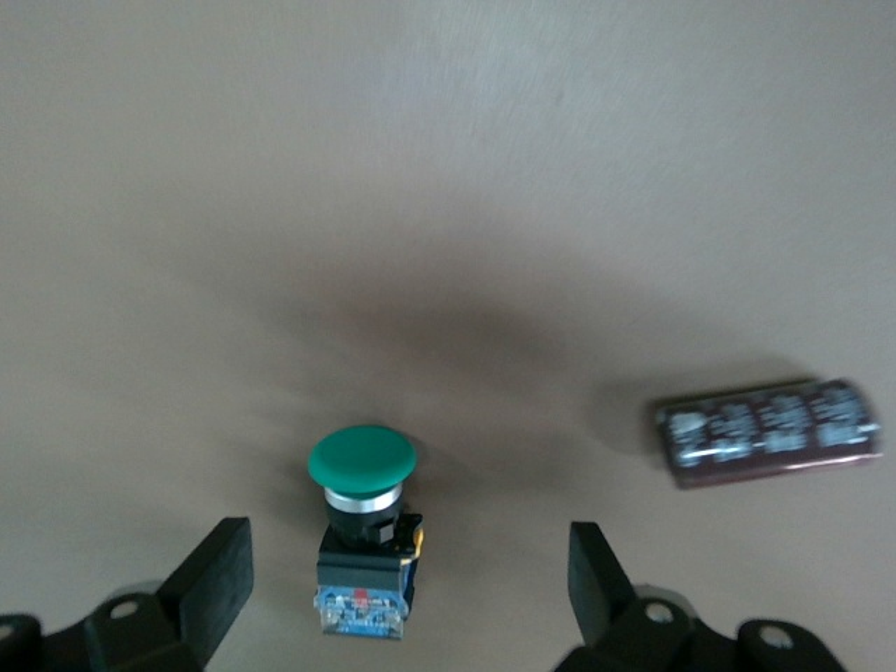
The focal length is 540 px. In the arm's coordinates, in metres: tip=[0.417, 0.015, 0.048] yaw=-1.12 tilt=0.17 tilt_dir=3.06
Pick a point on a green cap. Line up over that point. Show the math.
Green cap: at (361, 461)
Spot straight below the gripper: (435, 451)
Offset right in the image ~ -0.023 m
Offset up in the image ~ 0.007 m
Image right, in the arm's axes = (cos(yaw), sin(yaw)) = (cos(-1.12), sin(-1.12)) = (0.436, -0.900)
Image up, in the arm's axes = (-sin(yaw), cos(yaw)) = (0.900, 0.436)
Move = offset right * image right + offset up * image up = -0.023 * (0.436, -0.900) + 0.007 * (0.900, 0.436) = (-0.004, 0.024) m
Goal = tip + move = (0.417, 0.015) + (-0.004, 0.024) = (0.413, 0.039) m
Distance to move = sqrt((-0.004)**2 + 0.024**2) = 0.024 m
Lined up before moving (within 0.02 m)? 0.024 >= 0.02, so no
